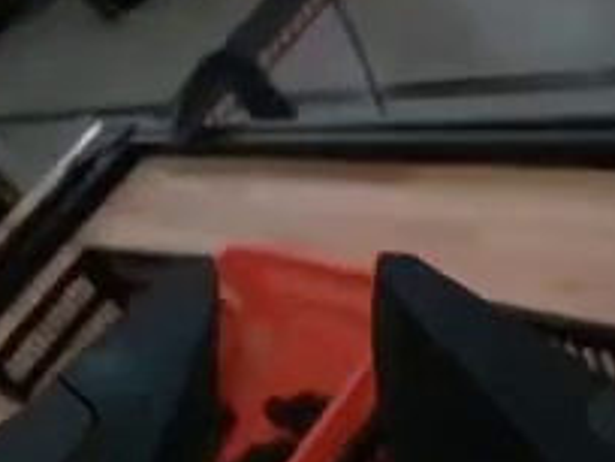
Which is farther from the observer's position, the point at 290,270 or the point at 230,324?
the point at 230,324

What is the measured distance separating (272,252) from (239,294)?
4.5 centimetres

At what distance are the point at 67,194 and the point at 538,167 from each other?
0.48 meters

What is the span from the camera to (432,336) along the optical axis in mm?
92

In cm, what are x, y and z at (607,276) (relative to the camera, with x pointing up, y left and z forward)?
(-1.7, -12.1, 41.7)

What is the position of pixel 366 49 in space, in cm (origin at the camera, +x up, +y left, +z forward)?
(53.3, -16.9, 287.7)

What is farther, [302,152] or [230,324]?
[302,152]

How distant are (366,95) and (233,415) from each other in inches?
87.58

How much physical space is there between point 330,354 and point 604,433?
0.41 metres

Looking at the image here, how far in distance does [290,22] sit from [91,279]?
2.86 meters

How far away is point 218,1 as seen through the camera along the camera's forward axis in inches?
159.64

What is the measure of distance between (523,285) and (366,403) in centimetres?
11.2

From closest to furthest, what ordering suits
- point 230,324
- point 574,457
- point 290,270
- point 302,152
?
point 574,457 → point 290,270 → point 230,324 → point 302,152

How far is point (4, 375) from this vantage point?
593 mm

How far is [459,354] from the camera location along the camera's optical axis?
86 mm

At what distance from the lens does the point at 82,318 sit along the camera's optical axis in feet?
2.04

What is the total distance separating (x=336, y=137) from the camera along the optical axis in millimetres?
613

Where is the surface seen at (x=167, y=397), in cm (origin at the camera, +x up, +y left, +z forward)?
(-1.2, 1.0, 7.2)

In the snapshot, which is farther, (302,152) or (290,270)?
(302,152)

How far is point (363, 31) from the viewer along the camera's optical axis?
9.750ft

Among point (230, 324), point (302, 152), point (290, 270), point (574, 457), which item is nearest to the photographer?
point (574, 457)

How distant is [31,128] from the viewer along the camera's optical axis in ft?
14.29

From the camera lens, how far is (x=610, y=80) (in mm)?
2024
